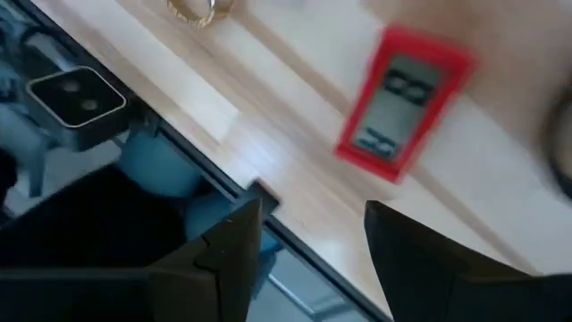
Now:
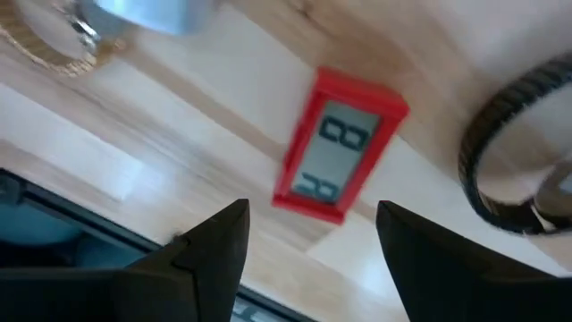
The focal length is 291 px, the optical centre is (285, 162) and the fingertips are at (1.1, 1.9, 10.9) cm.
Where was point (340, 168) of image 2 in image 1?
[401, 124]
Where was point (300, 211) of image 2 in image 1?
[360, 165]
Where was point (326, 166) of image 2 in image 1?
[388, 121]
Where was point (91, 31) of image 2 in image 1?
out of view
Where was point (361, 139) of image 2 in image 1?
[425, 95]
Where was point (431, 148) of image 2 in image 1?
[507, 111]
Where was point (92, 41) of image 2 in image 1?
[214, 1]
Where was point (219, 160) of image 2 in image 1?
[295, 112]
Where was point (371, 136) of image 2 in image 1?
[435, 92]
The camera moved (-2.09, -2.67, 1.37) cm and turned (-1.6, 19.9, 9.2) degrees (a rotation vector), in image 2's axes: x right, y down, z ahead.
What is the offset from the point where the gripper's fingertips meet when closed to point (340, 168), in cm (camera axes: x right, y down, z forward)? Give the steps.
Match in image 1: (401, 124)
Lens distortion: small
Corrected for the turn = (401, 124) rotated by (1.6, -19.9, -9.2) degrees = (287, 109)
Disparity in y = 109 - 168 = -59 px
Pixels from centre = 109 - 162 = -53 px
Depth = (focal length * move down - pixels from centre * move ahead) / disparity = (291 * (-2.67) - (-53) * 1.37) / (-59) = (-776.97 - (-72.61)) / (-59) = -704.36 / (-59) = 11.9 cm
Right of the camera = (x - centre x) * depth / focal length = (340 - 285) * 11.9 / 291 = 2.2 cm
Down from the camera = (y - centre y) * depth / focal length = (168 - 162) * 11.9 / 291 = 0.2 cm
Offset = (right, down, depth) - fingertips = (2.2, 0.2, 11.9) - (1.1, 1.9, 10.9) = (1.1, -1.7, 1.0) cm
Between the fingers? maybe
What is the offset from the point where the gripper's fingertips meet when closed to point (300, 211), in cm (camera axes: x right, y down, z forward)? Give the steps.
Match in image 1: (360, 165)
Lens distortion: small
Corrected for the turn = (360, 165) rotated by (1.6, -19.9, -9.2) degrees = (257, 153)
Disparity in y = 153 - 211 = -58 px
Pixels from centre = 153 - 162 = -9 px
Depth = (focal length * move down - pixels from centre * move ahead) / disparity = (291 * (-2.67) - (-9) * 1.37) / (-58) = (-776.97 - (-12.33)) / (-58) = -764.64 / (-58) = 13.2 cm
Right of the camera = (x - centre x) * depth / focal length = (300 - 285) * 13.2 / 291 = 0.7 cm
Down from the camera = (y - centre y) * depth / focal length = (211 - 162) * 13.2 / 291 = 2.2 cm
Offset = (right, down, depth) - fingertips = (0.7, 2.2, 13.2) - (1.1, 1.9, 10.9) = (-0.4, 0.3, 2.3) cm
Between the fingers? no
